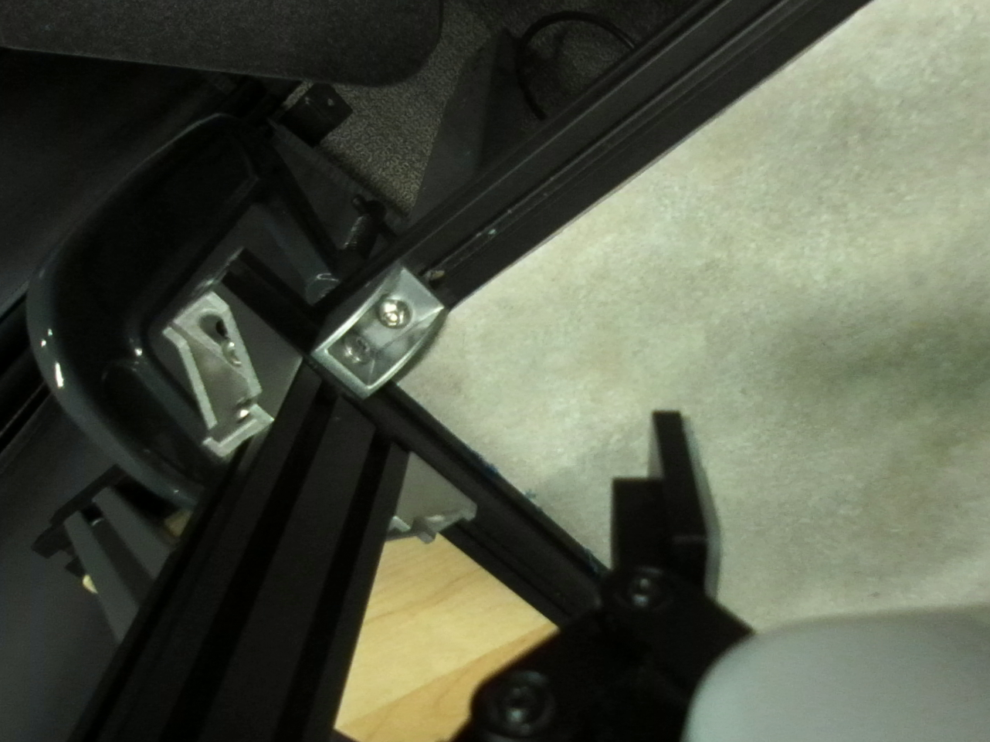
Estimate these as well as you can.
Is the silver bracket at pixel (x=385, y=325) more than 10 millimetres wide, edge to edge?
Yes.
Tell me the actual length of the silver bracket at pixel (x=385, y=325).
34 millimetres.
